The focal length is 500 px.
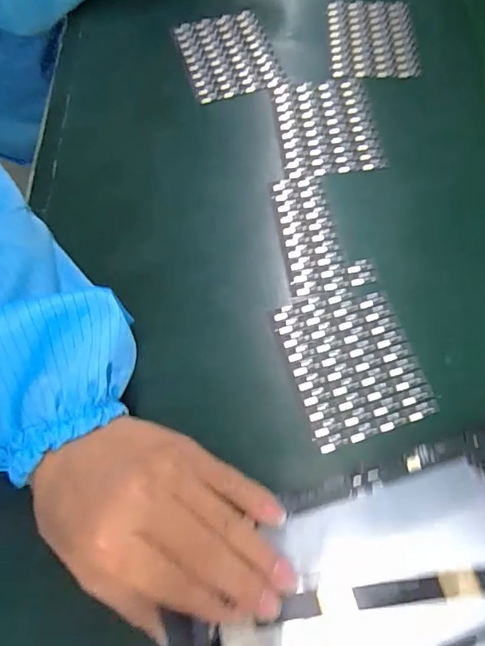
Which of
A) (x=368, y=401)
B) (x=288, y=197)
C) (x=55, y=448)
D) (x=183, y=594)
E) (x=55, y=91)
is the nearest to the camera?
(x=183, y=594)

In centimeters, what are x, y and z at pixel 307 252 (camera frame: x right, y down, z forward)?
(4.9, -5.3, 36.0)

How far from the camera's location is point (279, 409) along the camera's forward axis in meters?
0.33

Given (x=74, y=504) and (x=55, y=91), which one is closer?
(x=74, y=504)

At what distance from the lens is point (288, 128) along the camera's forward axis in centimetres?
40.2

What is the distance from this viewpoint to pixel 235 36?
44.2cm

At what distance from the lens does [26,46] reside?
604 millimetres

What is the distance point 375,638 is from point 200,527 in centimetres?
10.1

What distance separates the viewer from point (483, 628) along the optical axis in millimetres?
248

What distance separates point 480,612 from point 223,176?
0.32m

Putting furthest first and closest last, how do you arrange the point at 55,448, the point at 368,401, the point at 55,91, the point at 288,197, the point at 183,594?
1. the point at 55,91
2. the point at 288,197
3. the point at 368,401
4. the point at 55,448
5. the point at 183,594

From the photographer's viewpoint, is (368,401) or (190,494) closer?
(190,494)

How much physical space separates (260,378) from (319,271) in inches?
3.46

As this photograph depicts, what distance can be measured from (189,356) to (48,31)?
370mm

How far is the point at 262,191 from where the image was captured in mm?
381

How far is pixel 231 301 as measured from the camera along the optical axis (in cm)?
34.9

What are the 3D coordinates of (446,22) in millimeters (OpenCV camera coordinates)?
(214, -316, 472)

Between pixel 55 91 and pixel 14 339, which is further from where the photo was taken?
pixel 55 91

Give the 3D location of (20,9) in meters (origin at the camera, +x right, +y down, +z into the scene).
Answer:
(-0.209, -0.299, 0.464)

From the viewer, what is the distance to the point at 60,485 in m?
0.26

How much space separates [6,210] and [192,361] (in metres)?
0.15

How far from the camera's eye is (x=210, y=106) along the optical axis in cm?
41.9

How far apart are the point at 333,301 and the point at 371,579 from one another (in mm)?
168
